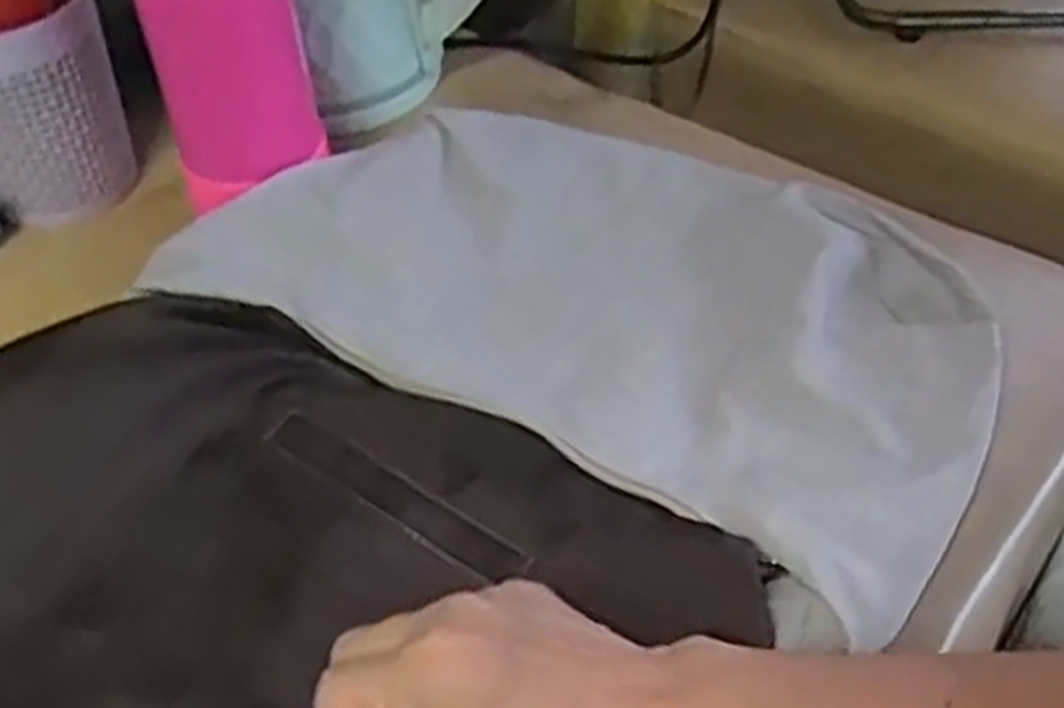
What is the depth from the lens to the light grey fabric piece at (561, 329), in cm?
55.6
